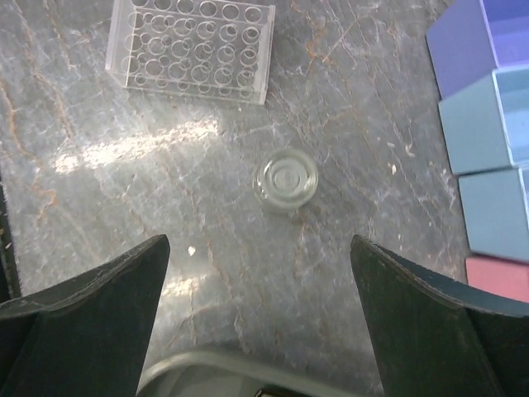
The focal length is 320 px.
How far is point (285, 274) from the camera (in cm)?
29.4
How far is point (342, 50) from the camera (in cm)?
30.8
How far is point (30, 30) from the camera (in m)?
0.29
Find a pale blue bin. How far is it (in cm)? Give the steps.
Position in the image: (485, 117)
Endpoints: (482, 78), (496, 168)
Apparent size = sqrt((496 - 482)^2 + (168 - 78)^2) = 91 px
Real size: about 7.1 cm
Depth = focal length * real size / apparent size = 320 * 7.1 / 91 = 25.0 cm
